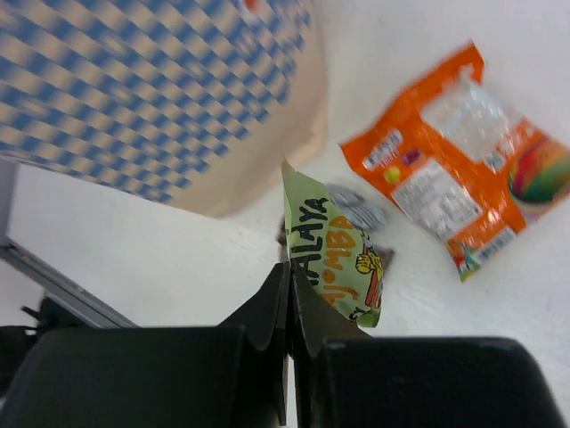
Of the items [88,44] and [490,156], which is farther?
[490,156]

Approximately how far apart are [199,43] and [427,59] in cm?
19.8

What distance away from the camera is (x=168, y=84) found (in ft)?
0.78

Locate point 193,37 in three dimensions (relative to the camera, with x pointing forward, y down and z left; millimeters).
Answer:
(224, -117, 63)

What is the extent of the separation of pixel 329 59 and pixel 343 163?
104 millimetres

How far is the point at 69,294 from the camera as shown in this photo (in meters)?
0.54

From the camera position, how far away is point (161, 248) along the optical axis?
452mm

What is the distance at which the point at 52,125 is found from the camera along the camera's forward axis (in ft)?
0.71

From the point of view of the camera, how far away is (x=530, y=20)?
0.27 metres

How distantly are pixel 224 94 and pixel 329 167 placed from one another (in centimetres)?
12.8

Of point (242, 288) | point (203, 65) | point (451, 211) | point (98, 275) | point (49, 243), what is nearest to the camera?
point (203, 65)

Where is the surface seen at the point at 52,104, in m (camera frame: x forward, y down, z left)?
(0.207, -0.069, 0.143)

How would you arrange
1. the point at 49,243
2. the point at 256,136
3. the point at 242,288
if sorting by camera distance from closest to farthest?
the point at 256,136 < the point at 242,288 < the point at 49,243

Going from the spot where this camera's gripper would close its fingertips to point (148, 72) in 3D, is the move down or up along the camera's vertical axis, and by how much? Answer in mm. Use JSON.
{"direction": "up", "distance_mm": 112}

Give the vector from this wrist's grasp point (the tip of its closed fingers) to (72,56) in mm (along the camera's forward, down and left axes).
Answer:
(45, -109, 122)

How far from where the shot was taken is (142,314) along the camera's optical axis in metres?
0.47

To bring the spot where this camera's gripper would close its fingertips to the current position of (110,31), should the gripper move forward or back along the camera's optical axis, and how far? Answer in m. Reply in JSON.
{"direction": "forward", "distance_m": 0.046}

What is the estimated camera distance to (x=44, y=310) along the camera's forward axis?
56.1 cm

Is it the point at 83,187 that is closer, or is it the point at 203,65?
the point at 203,65

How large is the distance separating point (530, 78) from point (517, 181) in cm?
9.1

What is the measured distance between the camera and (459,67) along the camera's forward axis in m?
0.27

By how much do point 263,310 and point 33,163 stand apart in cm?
22.1

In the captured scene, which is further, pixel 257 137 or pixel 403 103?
pixel 257 137

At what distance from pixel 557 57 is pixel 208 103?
0.888ft

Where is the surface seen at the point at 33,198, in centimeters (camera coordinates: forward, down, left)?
(56.5, -3.4, 42.2)

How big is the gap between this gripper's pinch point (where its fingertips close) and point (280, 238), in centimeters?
22.6

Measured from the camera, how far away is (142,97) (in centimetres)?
23.5
